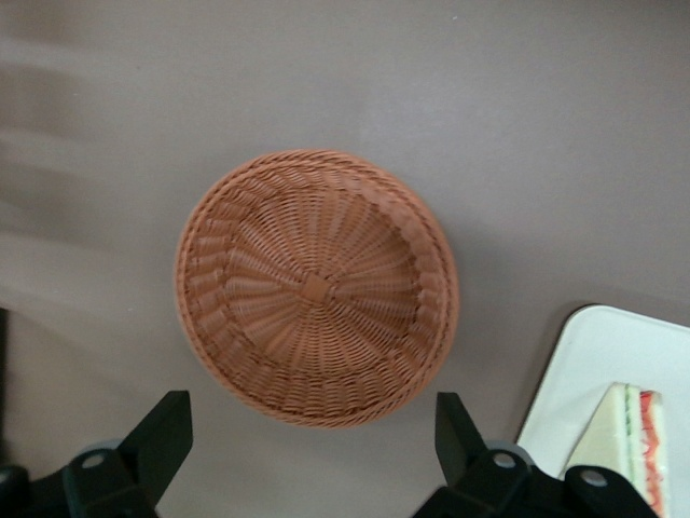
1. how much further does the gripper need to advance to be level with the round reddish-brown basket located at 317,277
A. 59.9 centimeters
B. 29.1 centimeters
B
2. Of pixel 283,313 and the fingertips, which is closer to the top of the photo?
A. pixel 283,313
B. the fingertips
A
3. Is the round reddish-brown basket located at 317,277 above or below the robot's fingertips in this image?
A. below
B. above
B
